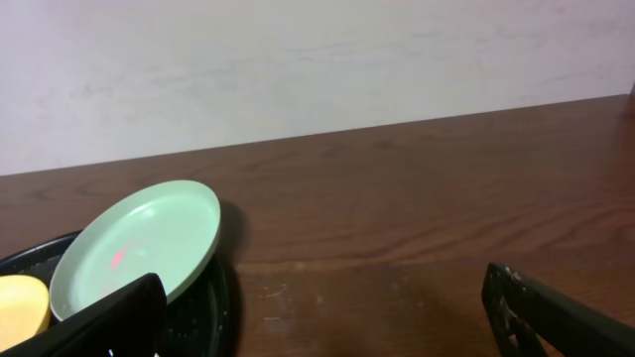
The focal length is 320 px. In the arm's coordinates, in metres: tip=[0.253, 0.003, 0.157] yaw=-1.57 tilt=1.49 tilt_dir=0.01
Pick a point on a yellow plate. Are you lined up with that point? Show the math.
Yellow plate: pixel (25, 313)
Spot straight below the gripper: below the image
Gap right in the image ~ -0.316 m
Gap up in the image ~ 0.145 m
Image right, in the arm's axes = (cos(yaw), sin(yaw)) = (cos(-1.57), sin(-1.57)) = (0.001, -1.000)
Image up, in the arm's axes = (-sin(yaw), cos(yaw)) = (1.000, 0.001)
Move = gap right * image right + gap up * image up = -0.316 * (0.001, -1.000) + 0.145 * (1.000, 0.001) = (0.145, 0.316) m
Goal = tip + move = (0.253, 0.003) + (0.145, 0.316) = (0.398, 0.319) m
Distance to move = sqrt(0.145**2 + 0.316**2) = 0.348 m
Lined up (within 0.02 m)? 0.348 >= 0.02, so no
